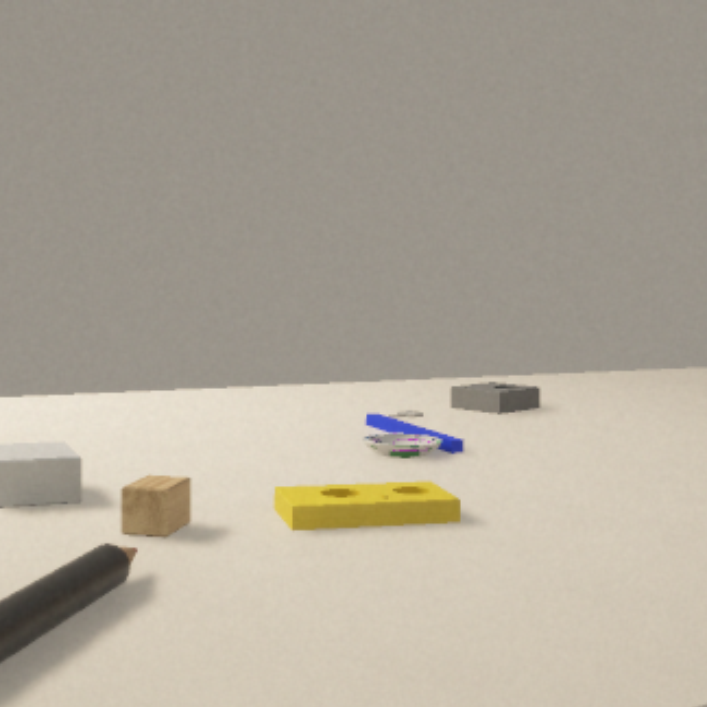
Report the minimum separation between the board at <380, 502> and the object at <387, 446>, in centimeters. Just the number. 13.8
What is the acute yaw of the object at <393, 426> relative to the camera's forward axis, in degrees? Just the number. 25
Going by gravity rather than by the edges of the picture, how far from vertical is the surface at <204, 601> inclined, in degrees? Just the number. 90
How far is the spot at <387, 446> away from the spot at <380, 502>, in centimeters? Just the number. 20.1
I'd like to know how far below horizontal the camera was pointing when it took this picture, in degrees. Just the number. 5
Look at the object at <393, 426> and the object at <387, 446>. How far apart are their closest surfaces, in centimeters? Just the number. 0.5
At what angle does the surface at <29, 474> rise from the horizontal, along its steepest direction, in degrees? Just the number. 90
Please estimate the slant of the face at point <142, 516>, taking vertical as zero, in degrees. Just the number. 0
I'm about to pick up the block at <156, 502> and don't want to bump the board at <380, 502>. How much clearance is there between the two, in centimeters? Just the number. 4.8
